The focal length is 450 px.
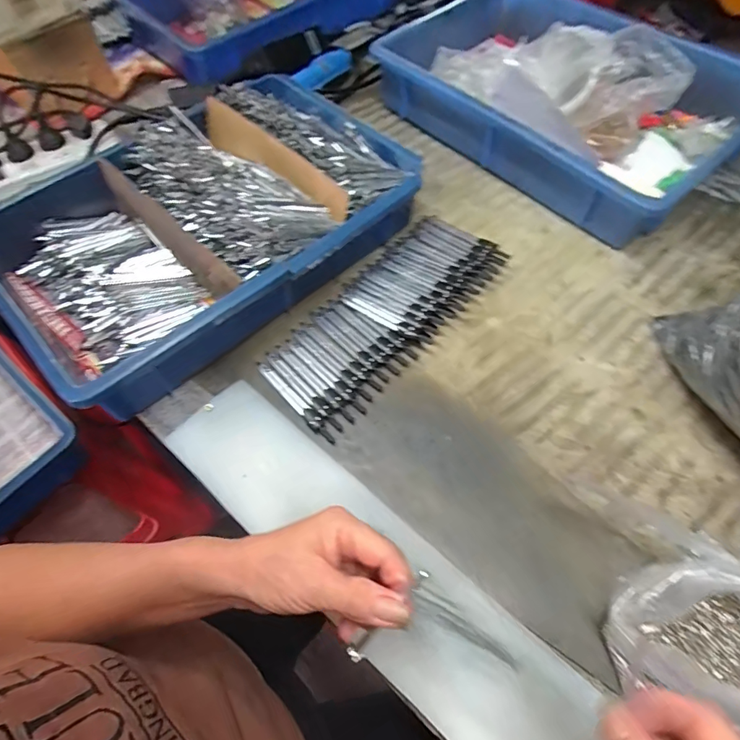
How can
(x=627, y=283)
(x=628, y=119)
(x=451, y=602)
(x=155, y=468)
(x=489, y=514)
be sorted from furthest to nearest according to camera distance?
(x=155, y=468) > (x=628, y=119) > (x=627, y=283) > (x=489, y=514) > (x=451, y=602)

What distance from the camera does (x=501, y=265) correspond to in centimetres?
52.7

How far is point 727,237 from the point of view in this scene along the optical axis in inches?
21.58

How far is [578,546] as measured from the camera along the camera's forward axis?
1.218ft

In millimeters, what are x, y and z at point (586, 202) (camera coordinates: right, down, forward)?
(236, -181, 523)

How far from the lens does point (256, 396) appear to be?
42.2cm

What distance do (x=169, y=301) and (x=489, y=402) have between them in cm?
34.3

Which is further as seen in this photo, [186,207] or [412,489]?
[186,207]

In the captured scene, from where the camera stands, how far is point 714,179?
591 mm

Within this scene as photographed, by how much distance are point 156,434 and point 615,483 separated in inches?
16.13

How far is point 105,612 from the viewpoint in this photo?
0.257 metres

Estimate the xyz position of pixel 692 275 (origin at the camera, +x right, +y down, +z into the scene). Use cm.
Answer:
(35.1, -10.2, 52.6)

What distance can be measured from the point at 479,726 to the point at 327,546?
17.2 centimetres

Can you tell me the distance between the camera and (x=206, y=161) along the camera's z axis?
0.469m

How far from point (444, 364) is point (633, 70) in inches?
16.78

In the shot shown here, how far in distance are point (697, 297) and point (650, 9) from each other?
2.011 m

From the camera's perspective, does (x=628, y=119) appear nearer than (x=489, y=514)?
No

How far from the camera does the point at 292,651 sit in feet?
1.478

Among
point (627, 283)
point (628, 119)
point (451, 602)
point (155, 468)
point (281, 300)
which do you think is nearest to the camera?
point (451, 602)

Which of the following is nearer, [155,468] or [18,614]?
[18,614]

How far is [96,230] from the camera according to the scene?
0.498m

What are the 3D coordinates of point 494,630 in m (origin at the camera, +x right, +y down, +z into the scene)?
(0.090, 0.191, 0.326)
